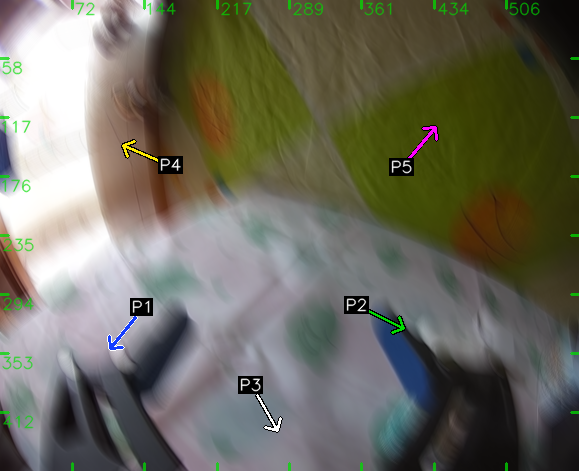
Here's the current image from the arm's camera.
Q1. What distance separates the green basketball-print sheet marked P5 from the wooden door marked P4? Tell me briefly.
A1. Looks like 77.3 centimeters.

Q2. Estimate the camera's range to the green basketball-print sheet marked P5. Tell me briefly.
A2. Looks like 20.6 centimeters.

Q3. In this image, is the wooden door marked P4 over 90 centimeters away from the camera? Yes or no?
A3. no

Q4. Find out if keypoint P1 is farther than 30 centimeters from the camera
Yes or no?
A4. no

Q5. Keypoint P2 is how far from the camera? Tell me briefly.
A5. About 8.6 centimeters.

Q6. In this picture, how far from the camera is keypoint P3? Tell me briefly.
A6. 10.6 centimeters from the camera.

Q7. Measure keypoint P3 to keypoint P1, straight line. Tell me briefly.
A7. My estimate is 14.7 centimeters.

